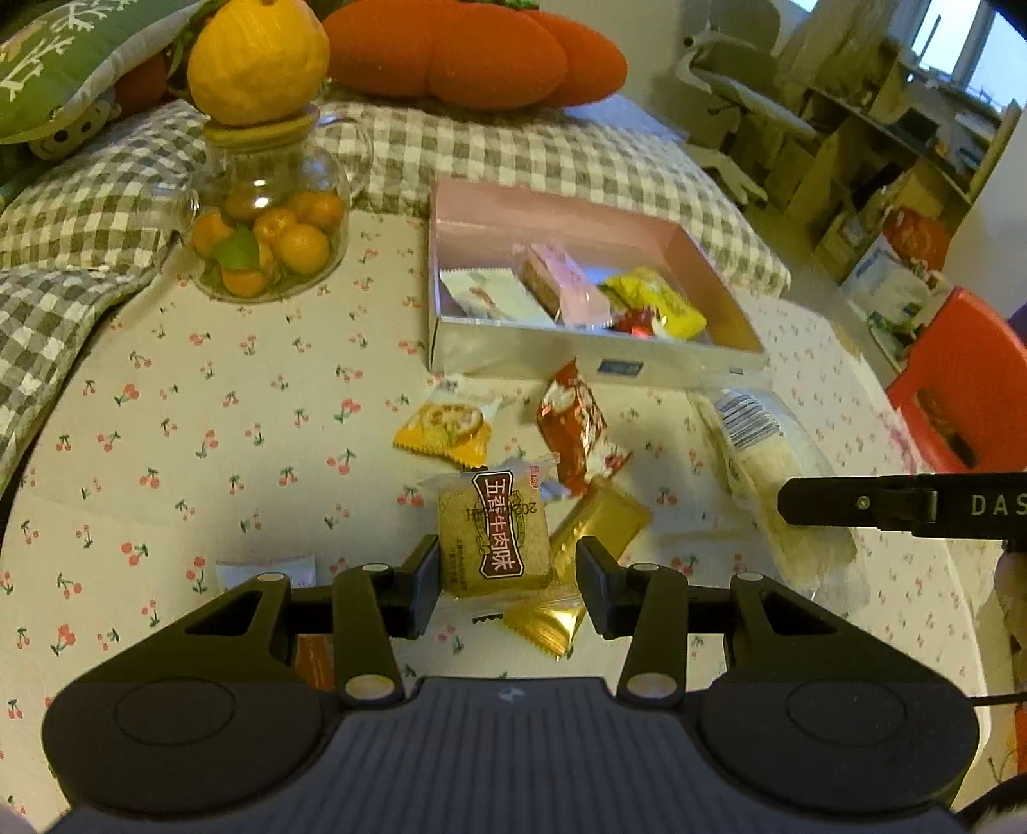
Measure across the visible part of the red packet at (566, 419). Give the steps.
Actual span: about 6.0 cm
Opposite edges: (548, 388), (600, 475)
Apparent span = sqrt((600 - 548)^2 + (475 - 388)^2) = 101 px
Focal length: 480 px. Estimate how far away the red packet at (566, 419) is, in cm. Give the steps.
Distance = focal length * actual span / apparent span = 480 * 6.0 / 101 = 28.5 cm
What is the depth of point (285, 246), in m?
0.301
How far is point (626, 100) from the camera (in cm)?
69.3
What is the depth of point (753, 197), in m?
1.765
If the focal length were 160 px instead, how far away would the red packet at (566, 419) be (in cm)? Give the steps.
Distance = focal length * actual span / apparent span = 160 * 6.0 / 101 = 9.5 cm
